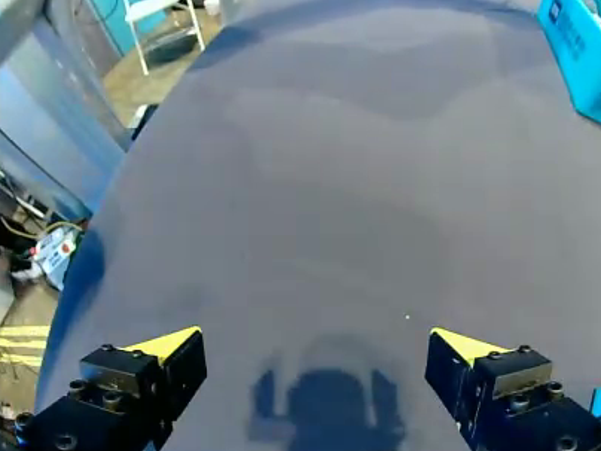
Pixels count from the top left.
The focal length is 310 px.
The spot at [232, 185] or the spot at [244, 439]: which one is farther away from the camera?
spot at [232, 185]
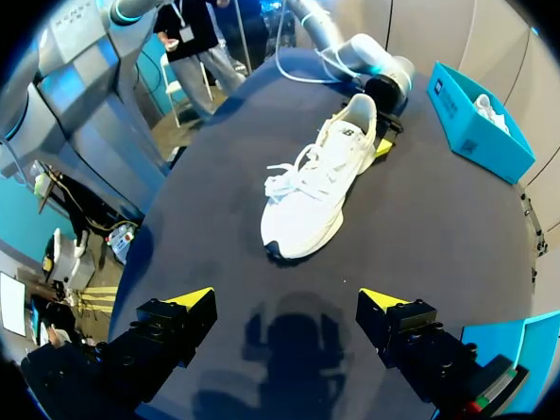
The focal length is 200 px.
The spot at [155, 122] or the spot at [258, 147]: which one is farther away from the camera?
spot at [155, 122]
